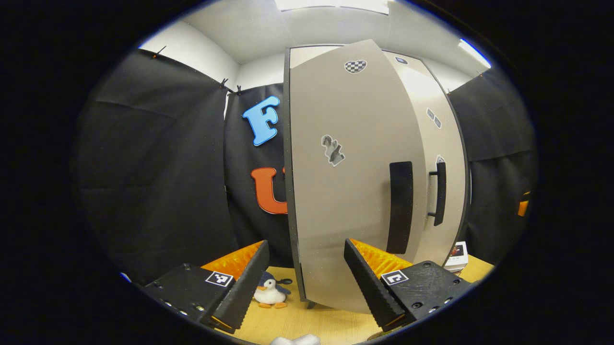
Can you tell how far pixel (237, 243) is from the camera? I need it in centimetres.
86.6

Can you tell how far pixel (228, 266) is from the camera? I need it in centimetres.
8.3

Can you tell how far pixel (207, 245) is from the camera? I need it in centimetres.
63.4

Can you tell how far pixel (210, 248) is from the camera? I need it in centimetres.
64.3

